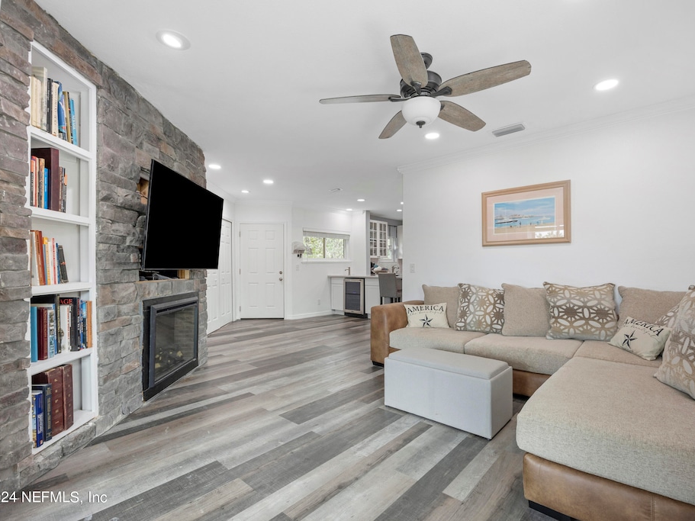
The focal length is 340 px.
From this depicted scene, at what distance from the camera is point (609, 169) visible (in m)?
3.00

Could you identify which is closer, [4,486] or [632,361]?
[4,486]

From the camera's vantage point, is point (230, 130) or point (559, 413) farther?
point (230, 130)

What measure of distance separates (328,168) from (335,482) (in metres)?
3.75

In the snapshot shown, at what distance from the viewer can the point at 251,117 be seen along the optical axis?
10.1 ft

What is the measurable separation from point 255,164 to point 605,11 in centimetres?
373

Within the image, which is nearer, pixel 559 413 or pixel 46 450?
pixel 559 413

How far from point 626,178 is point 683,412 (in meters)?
2.31

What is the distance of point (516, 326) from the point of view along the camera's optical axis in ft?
10.1

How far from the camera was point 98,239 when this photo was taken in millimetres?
2293

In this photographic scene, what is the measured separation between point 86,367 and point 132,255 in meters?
0.80

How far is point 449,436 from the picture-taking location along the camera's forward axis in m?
2.17

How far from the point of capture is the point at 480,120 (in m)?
2.36

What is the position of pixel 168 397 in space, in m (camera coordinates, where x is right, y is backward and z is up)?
(-1.47, -2.92, -1.13)

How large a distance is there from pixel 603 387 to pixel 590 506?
2.03 feet

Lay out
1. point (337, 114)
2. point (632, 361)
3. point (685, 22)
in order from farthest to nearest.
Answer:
point (337, 114) → point (632, 361) → point (685, 22)

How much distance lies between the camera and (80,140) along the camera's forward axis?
2259 millimetres

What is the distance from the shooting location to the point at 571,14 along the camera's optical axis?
174cm

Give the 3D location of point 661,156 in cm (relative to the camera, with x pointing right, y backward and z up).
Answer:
(263, -276, 87)

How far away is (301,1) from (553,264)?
3.06 metres

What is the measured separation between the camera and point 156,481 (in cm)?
177

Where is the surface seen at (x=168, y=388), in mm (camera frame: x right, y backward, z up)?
(-1561, -3111, -1127)

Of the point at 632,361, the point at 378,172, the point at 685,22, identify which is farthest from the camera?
the point at 378,172
